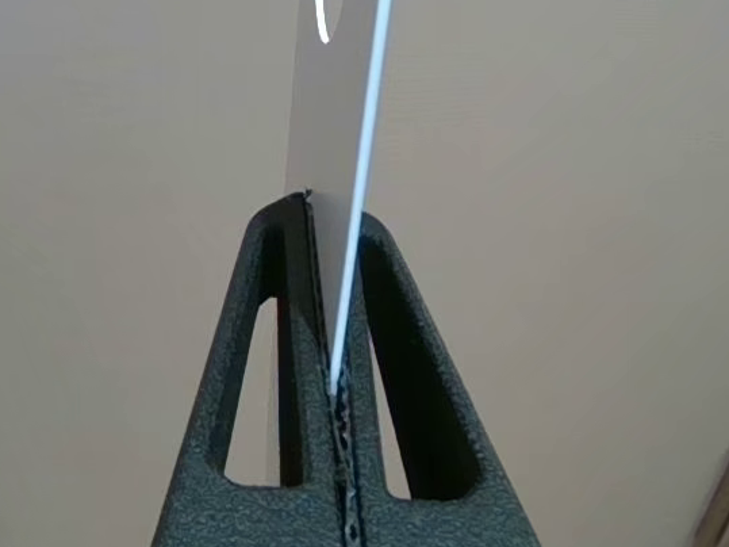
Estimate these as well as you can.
1. How far away from the viewer does the spot at pixel (66,475) sit? (in m) Format: JSON
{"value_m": 0.743}
2. What's the distance between the spot at pixel (626,107) and the spot at pixel (206,230)? (in m) Format: JSON
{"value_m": 0.291}
3. From the camera, how far is the spot at pixel (116,56)? (in m) Format: JSON
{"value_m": 0.541}
4. Estimate the distance between the camera and the spot at pixel (206,230). (in m) Format: JSON
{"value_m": 0.613}
5. Can you tell how far the spot at pixel (626,107) is from the camera? (in m) Format: JSON
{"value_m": 0.578}
